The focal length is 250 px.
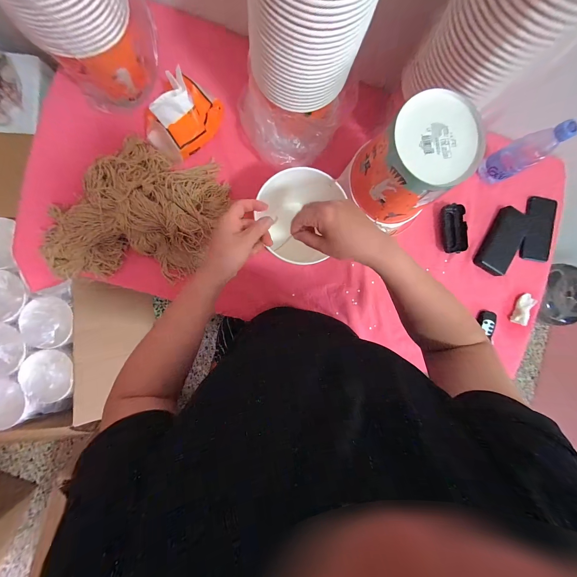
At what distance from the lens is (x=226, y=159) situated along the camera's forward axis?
538 millimetres

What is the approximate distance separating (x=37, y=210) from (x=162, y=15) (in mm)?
496

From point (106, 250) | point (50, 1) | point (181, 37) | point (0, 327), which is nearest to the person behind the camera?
point (50, 1)

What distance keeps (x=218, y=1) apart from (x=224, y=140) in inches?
12.24

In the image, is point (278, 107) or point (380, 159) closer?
point (380, 159)

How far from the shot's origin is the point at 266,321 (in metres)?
0.511

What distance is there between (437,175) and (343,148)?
0.313 meters

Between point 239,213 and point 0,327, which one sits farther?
point 0,327

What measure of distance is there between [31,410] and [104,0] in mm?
1019

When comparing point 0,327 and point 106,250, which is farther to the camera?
point 0,327

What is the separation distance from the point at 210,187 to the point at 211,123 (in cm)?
13.5

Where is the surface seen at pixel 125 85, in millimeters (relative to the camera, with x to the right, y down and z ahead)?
(-305, -379, 459)

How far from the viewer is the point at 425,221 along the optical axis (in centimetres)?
56.1

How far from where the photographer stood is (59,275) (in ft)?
1.582

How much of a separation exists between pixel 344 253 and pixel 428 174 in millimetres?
165

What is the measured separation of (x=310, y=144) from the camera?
483mm

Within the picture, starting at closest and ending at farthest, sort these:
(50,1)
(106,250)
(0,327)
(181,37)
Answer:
1. (50,1)
2. (106,250)
3. (181,37)
4. (0,327)

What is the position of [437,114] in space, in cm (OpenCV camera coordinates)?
(20.2, -23.6, 33.3)

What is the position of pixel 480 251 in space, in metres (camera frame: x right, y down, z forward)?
(0.474, -0.091, 0.605)

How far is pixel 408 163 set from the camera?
1.083 feet

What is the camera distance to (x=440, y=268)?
573mm

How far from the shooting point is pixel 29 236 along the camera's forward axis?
501 millimetres

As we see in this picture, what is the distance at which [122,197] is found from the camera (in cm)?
43.0
